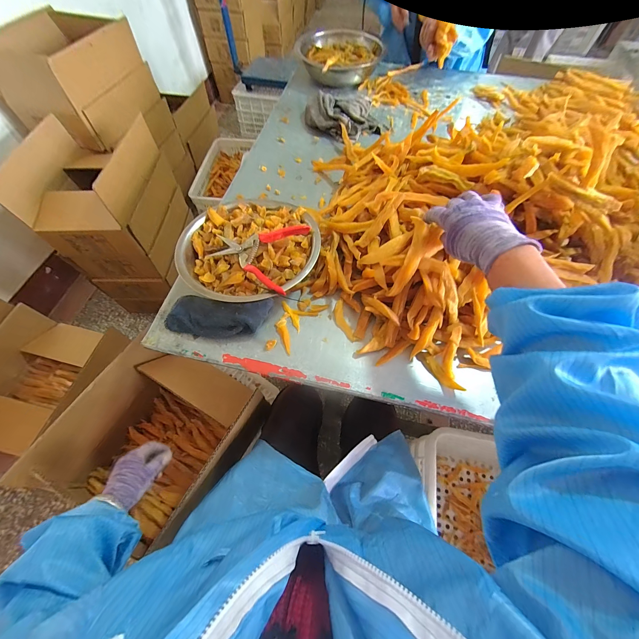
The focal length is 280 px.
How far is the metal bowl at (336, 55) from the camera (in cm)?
94.8
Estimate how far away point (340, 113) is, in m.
0.78
